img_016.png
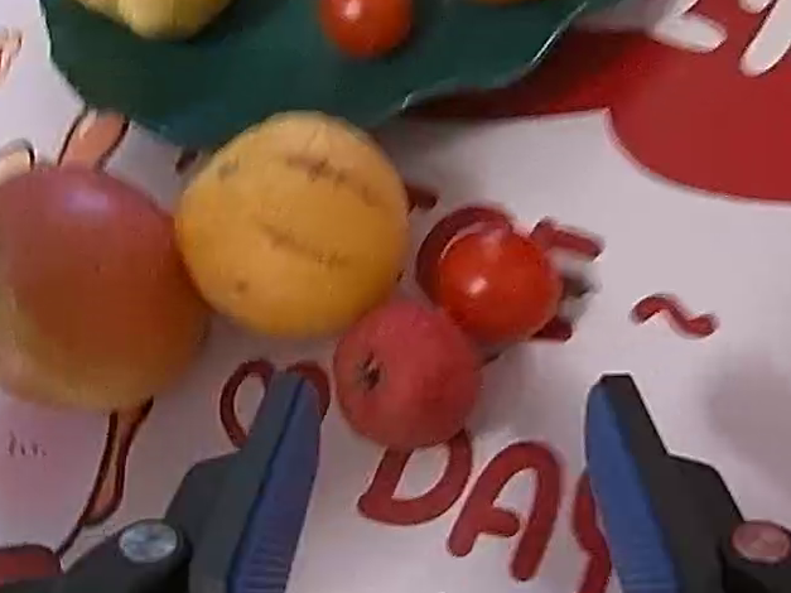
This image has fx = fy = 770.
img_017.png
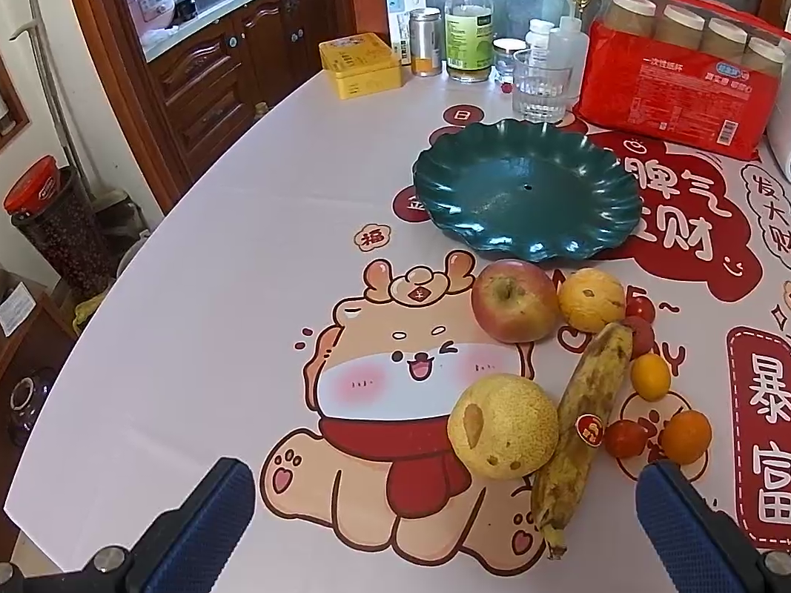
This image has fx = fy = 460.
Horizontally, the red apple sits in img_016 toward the left.
